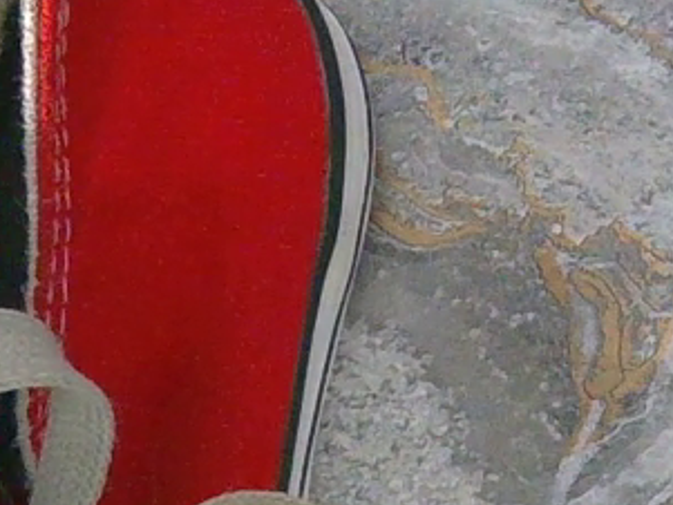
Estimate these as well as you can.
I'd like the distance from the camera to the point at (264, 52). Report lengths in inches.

It's roughly 5 inches from the lens.

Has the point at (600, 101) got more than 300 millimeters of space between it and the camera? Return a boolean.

false

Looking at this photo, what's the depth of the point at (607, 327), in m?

Depth: 0.15 meters.

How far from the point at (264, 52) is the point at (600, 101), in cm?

Looks like 6 centimeters.

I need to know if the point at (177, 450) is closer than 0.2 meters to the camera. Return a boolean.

true

